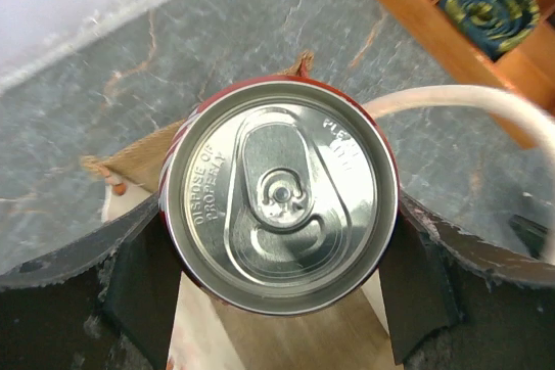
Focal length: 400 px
Prompt: 10 cm wide hole, the red aluminium drink can pass or not
True or false?
Response: true

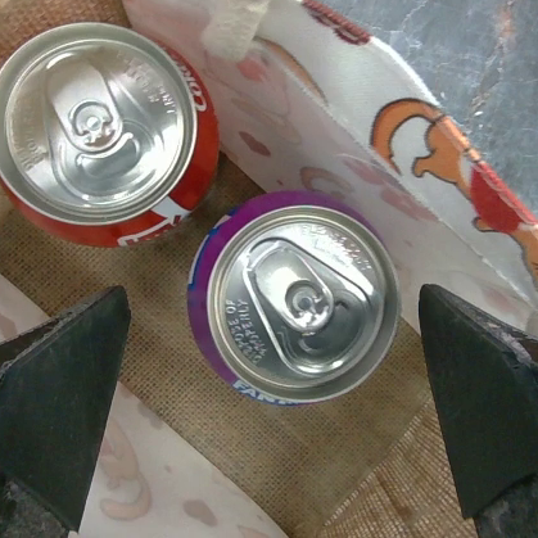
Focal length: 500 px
Prompt: 2 cm wide hole, the purple can at (x=294, y=286) pass or not
True or false?
Response: false

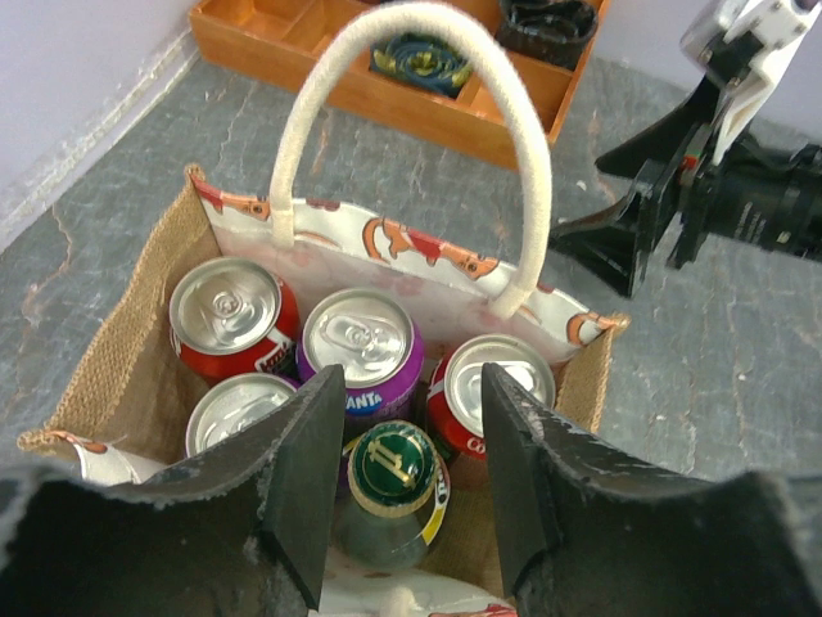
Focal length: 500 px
Prompt: 8 cm wide hole, the red can at (x=235, y=318) pass or not
True or false?
Response: true

